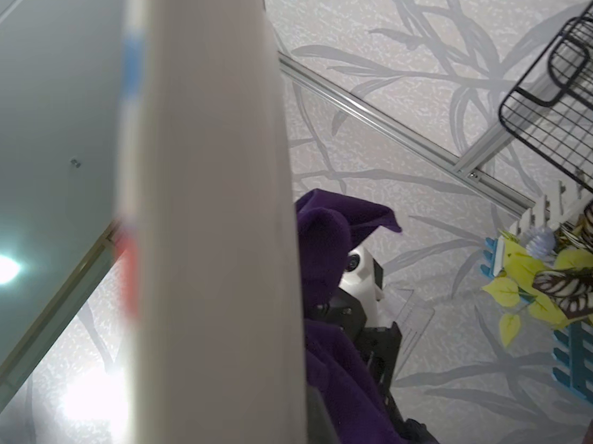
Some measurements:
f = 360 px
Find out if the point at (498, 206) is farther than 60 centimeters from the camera yes
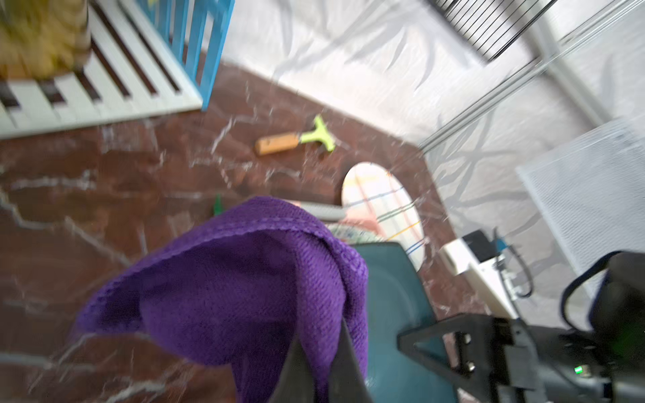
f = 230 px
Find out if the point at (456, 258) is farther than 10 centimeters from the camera yes
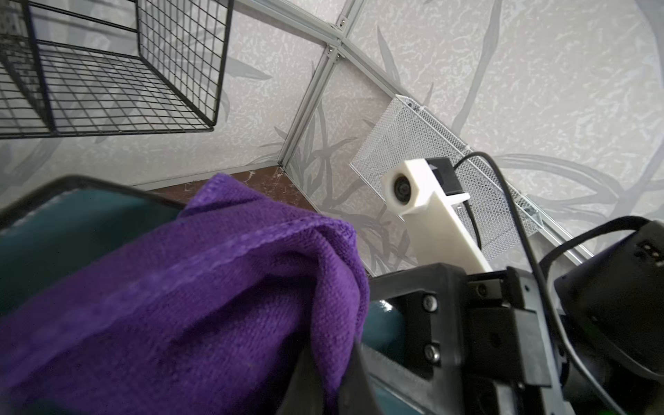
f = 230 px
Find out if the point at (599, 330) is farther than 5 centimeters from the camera yes
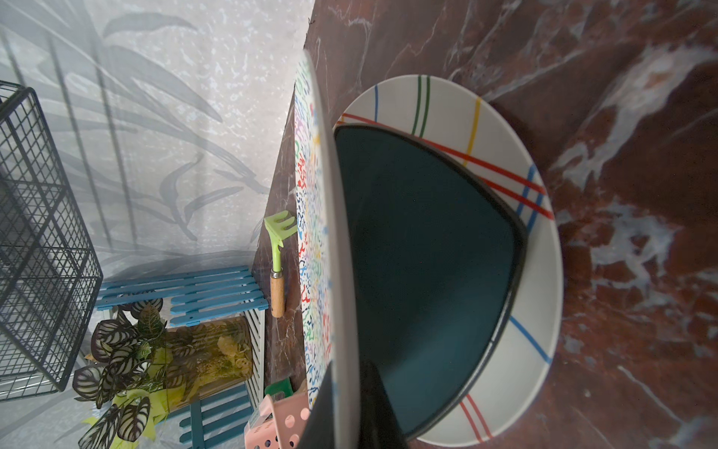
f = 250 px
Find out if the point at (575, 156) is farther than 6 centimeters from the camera yes
